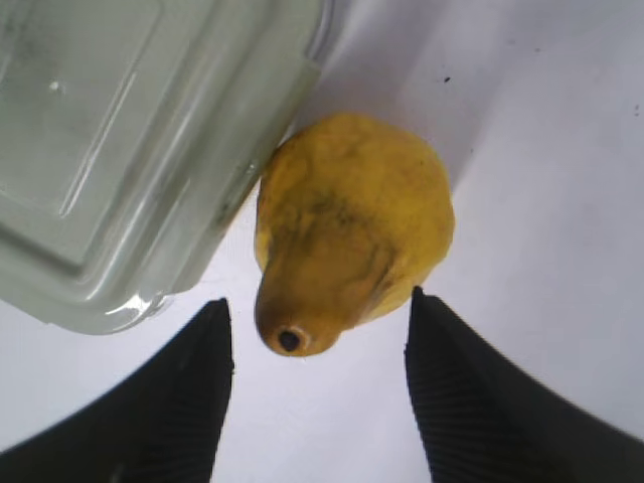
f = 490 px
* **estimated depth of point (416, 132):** 19.4 centimetres
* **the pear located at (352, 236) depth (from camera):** 13.7 centimetres
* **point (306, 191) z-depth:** 14.7 centimetres
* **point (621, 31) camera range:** 18.0 centimetres
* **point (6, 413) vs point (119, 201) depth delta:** 9.7 centimetres
